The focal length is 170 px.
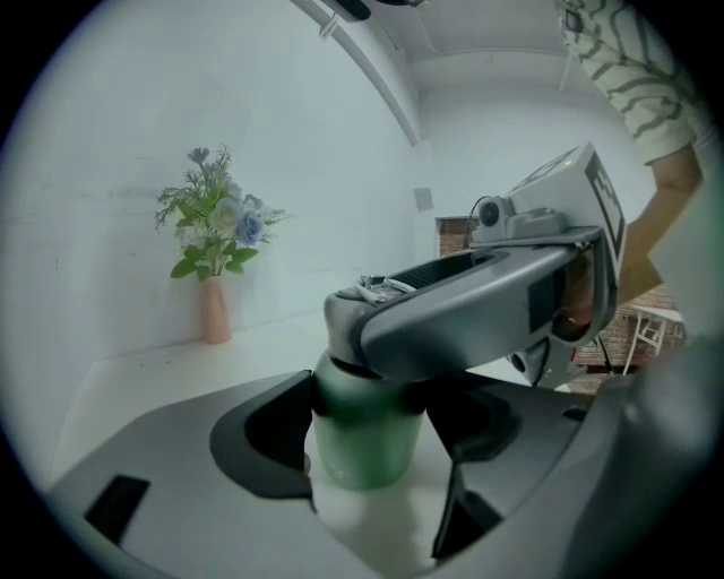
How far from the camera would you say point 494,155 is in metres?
1.06

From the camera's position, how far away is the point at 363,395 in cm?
8.2

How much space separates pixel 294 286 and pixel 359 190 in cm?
50.2

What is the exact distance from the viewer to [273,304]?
0.41m

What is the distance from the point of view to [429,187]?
52.21 inches

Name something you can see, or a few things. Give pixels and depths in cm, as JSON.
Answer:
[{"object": "green bottle", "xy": [364, 435], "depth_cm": 8.4}]

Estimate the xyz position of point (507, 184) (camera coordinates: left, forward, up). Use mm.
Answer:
(-1221, 1068, 890)

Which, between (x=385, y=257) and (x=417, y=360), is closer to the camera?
(x=417, y=360)

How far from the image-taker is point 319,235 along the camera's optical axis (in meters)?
0.52

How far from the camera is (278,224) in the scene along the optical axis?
1.302ft

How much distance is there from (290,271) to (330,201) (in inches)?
11.30

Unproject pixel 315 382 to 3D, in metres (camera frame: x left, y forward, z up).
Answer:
(0.031, 0.097, -0.059)

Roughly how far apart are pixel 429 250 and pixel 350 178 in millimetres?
1097

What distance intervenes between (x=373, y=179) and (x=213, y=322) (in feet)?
2.84

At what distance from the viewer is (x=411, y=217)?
130.7cm

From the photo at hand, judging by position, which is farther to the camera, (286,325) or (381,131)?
(381,131)

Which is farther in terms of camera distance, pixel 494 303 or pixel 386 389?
pixel 386 389

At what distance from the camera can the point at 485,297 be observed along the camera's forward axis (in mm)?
42
